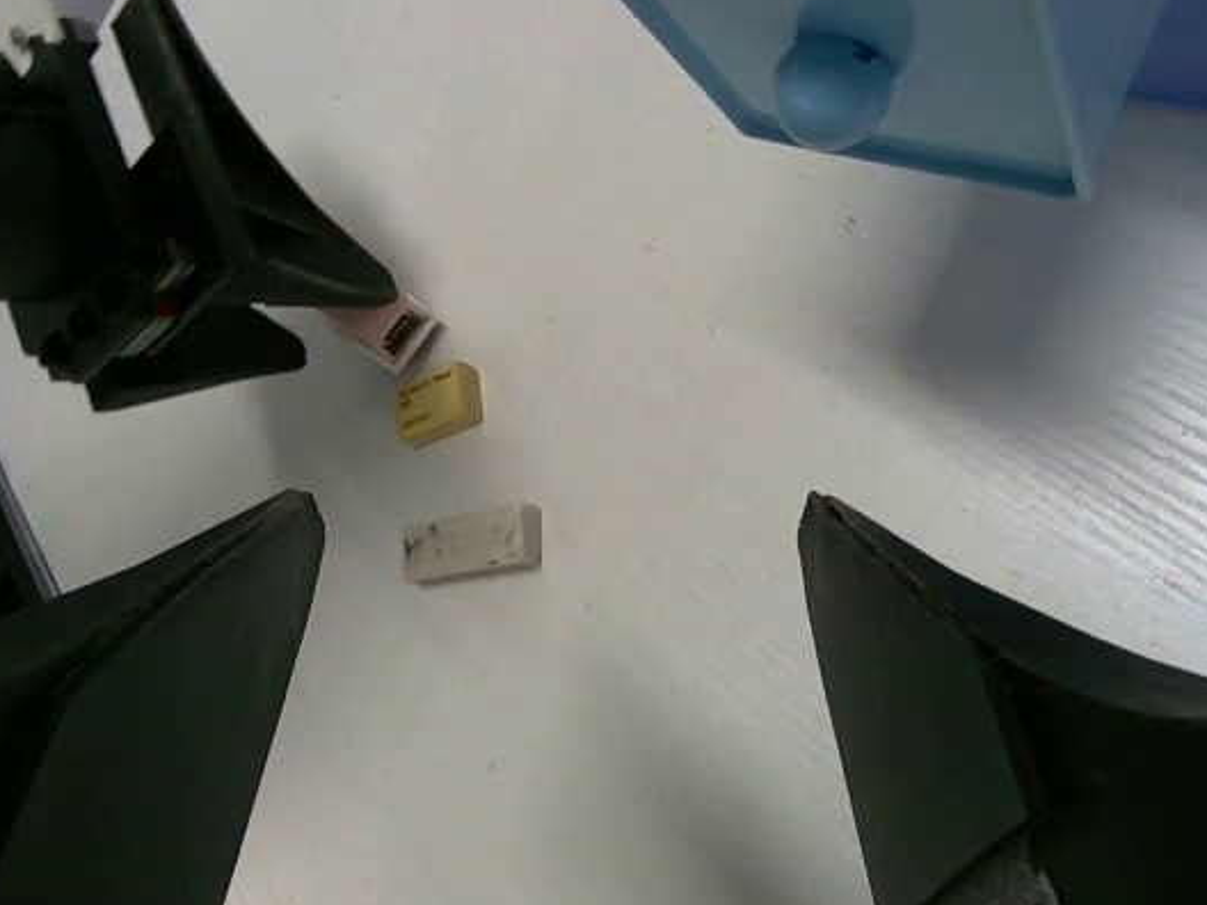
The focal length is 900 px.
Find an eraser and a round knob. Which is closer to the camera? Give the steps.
Eraser: pixel (492, 540), depth ~ 30.1 cm
Round knob: pixel (833, 81), depth ~ 14.1 cm
Comparison: 14.1 < 30.1
Answer: round knob
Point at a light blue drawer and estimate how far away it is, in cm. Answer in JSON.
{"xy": [920, 12], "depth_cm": 12.4}
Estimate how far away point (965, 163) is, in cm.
16.7
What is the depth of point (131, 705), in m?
0.090
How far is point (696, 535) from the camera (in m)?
0.271
